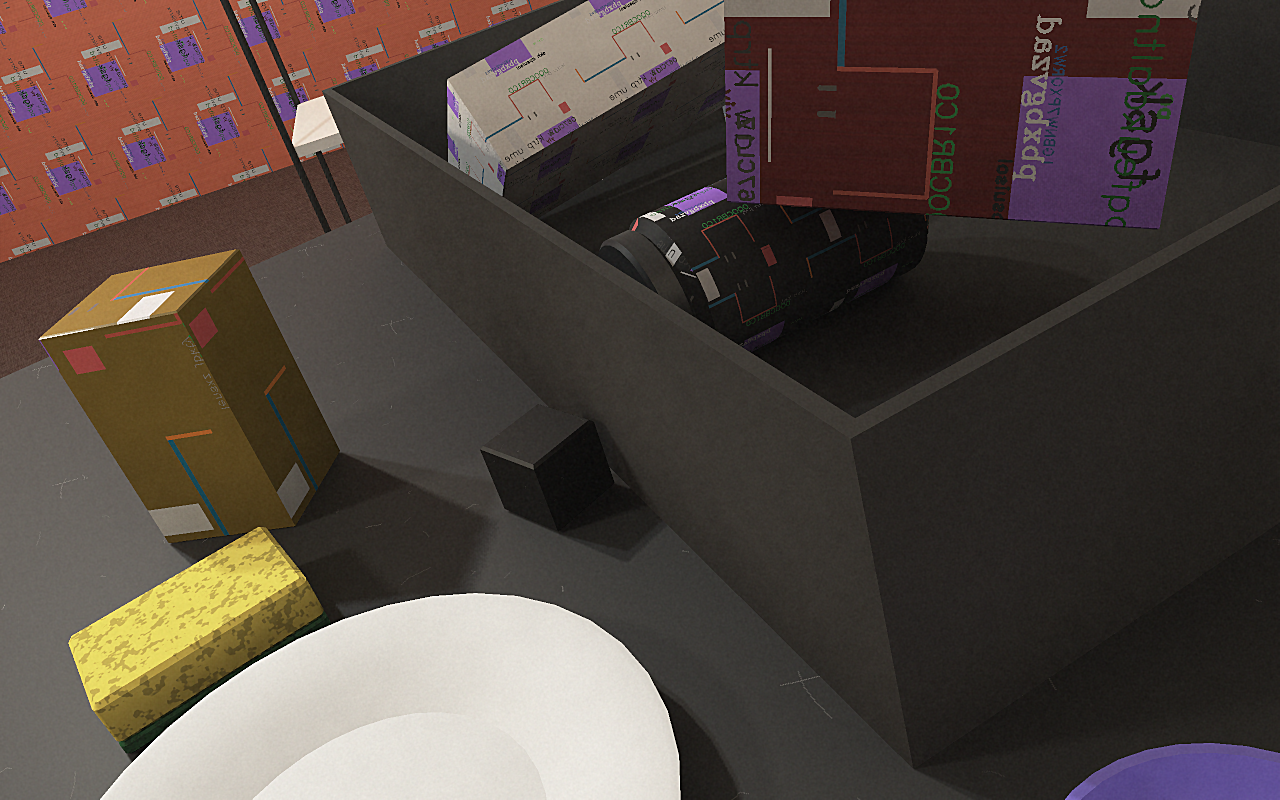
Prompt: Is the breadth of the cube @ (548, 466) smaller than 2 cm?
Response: no

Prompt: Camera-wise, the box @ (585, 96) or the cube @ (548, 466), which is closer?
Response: the cube

